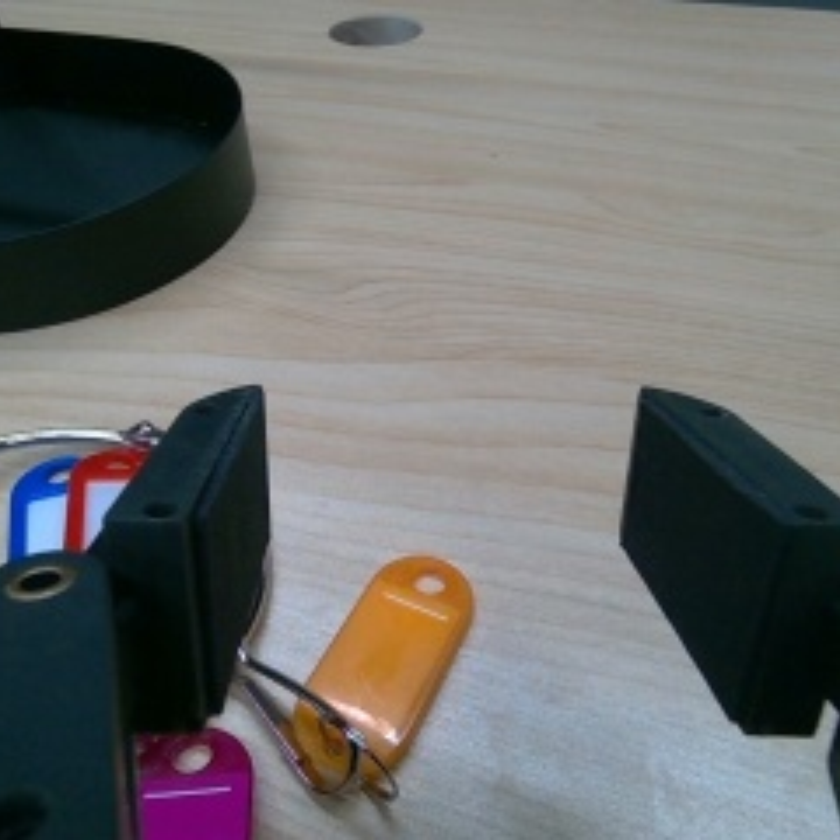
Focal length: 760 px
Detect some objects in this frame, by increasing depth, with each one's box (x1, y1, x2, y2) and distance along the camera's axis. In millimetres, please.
magenta key tag: [136, 728, 252, 840]; 125 mm
metal key ring: [234, 550, 399, 802]; 137 mm
orange key tag: [294, 556, 472, 770]; 140 mm
red key tag: [63, 448, 147, 553]; 173 mm
blue key tag: [7, 455, 80, 560]; 173 mm

